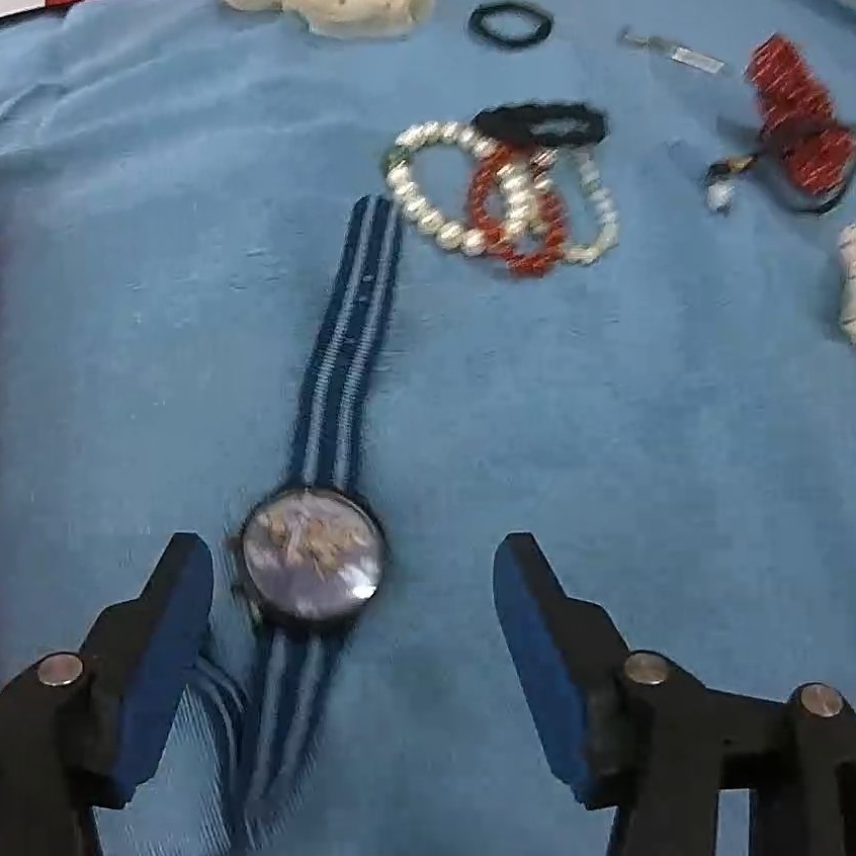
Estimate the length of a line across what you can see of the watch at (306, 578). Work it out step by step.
Actual size ~ 3.7 cm
Edges: (232, 552), (370, 602)
Size in the image = sqrt((370 - 232)**2 + (602 - 552)**2) = 147 px
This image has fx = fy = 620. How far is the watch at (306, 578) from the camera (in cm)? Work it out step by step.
Depth = focal length * actual size / size in the image = 620 * 3.7 / 147 = 15.6 cm
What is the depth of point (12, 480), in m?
0.167
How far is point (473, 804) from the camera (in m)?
0.125
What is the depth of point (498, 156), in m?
0.244
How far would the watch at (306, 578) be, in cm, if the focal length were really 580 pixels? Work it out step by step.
Depth = focal length * actual size / size in the image = 580 * 3.7 / 147 = 14.6 cm
